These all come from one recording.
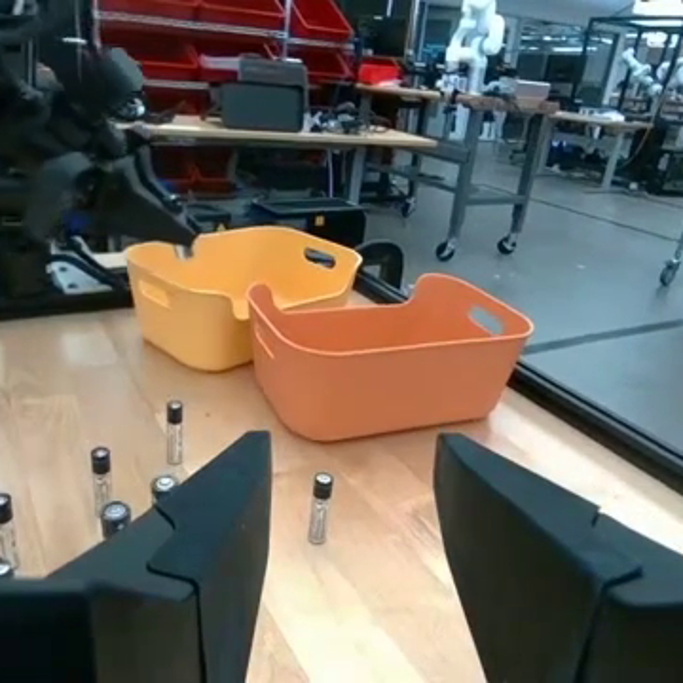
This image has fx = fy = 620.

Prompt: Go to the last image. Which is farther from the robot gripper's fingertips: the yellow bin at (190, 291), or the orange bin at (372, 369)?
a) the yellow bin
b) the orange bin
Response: a

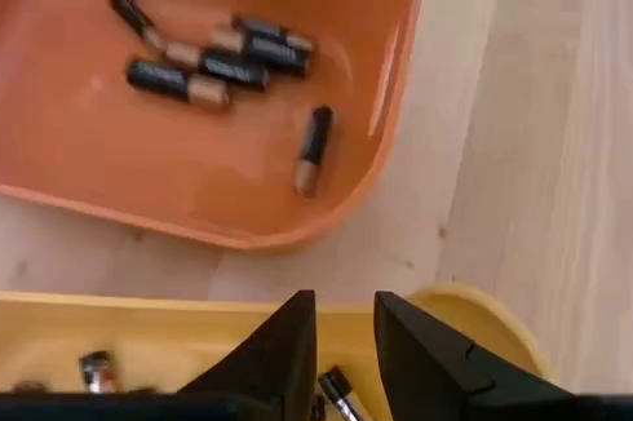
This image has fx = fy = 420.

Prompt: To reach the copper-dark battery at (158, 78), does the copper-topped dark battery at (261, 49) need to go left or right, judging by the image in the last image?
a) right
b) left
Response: b

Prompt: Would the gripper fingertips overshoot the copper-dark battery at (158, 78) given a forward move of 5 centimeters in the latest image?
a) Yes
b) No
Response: b

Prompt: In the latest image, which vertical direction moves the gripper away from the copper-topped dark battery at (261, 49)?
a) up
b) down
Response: b

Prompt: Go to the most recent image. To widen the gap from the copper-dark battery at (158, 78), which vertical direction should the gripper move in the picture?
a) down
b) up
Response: a

